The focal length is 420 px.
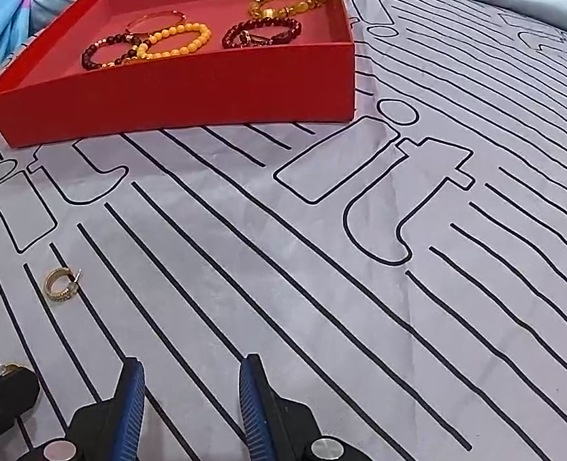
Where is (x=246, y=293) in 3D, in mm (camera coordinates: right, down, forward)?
(-15, 26, 173)

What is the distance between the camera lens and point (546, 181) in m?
0.202

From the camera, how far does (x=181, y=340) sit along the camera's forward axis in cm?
16.1

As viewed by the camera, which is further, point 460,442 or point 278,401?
point 460,442

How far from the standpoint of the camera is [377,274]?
17.5 cm

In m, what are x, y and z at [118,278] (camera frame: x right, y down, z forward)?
(-0.075, 0.022, 0.181)

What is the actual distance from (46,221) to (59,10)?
408 millimetres

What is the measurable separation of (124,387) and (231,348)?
0.214ft

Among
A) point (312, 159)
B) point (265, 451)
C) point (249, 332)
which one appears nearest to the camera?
point (265, 451)

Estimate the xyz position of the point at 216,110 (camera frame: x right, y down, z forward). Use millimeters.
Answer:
(-37, -69, 234)

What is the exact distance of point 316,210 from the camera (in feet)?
0.648

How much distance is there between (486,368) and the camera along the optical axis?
0.475 feet

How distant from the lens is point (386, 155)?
8.60 inches

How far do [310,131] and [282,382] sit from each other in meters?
0.141

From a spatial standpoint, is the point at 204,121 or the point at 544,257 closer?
the point at 544,257

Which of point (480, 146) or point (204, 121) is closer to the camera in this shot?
point (480, 146)

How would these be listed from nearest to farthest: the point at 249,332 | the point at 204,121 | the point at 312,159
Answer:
the point at 249,332
the point at 312,159
the point at 204,121

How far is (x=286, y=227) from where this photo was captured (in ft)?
0.632

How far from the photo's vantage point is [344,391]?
5.70 inches

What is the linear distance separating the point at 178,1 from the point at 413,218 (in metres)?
0.351

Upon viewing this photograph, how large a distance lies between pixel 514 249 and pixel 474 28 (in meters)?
0.246

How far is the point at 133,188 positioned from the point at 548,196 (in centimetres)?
22.6

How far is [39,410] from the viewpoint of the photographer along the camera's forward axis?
0.466ft
